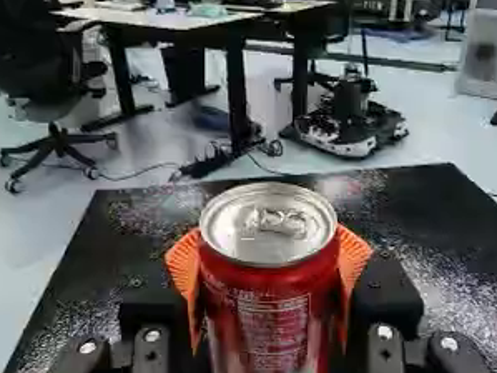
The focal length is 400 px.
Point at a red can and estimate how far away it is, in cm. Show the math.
Pixel: (268, 330)
Edges: (206, 309), (334, 309)
Size in the image = 334 - 206 = 128 px
Physical size ≈ 5.0 cm
Depth = focal length · physical size / size in the image = 400 · 5.0 / 128 = 15.6 cm
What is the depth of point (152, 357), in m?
0.118
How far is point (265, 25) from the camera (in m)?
1.968
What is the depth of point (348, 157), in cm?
235.9
